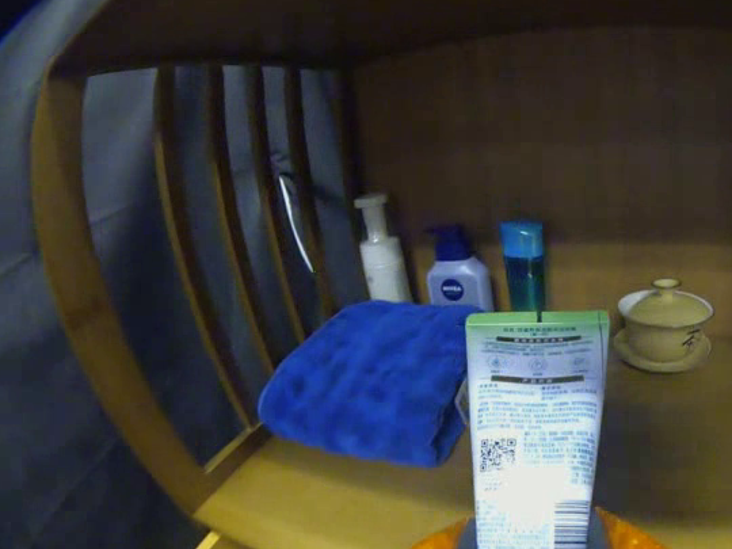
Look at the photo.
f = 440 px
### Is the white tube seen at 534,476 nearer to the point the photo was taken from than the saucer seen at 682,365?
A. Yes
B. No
A

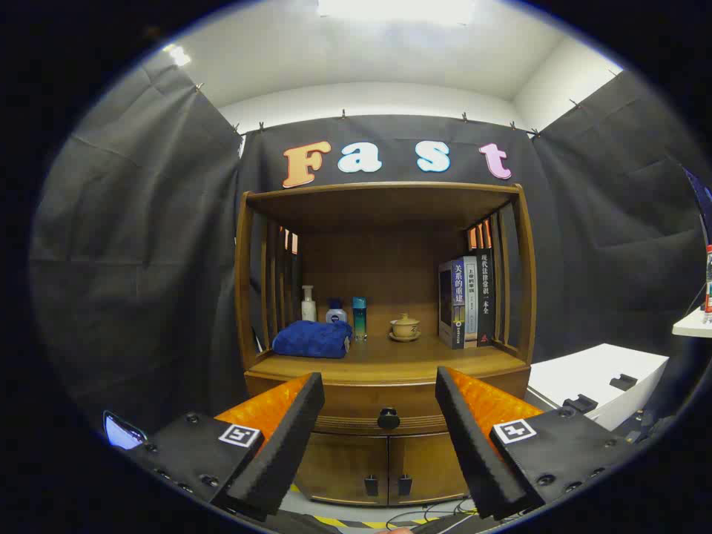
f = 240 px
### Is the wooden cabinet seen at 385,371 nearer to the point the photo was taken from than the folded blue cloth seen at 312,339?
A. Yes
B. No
A

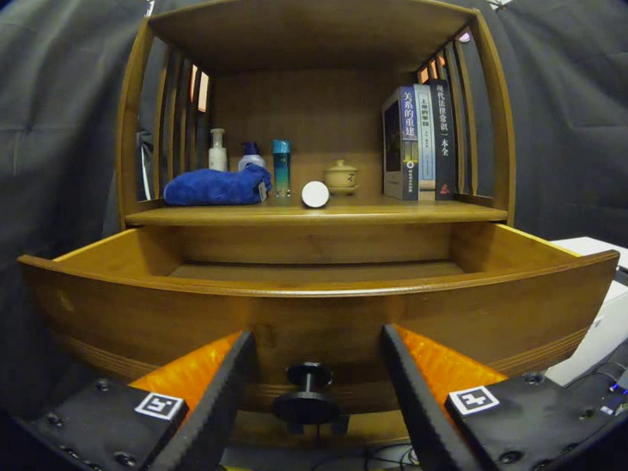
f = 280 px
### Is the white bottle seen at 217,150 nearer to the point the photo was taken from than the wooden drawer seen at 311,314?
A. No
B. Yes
A

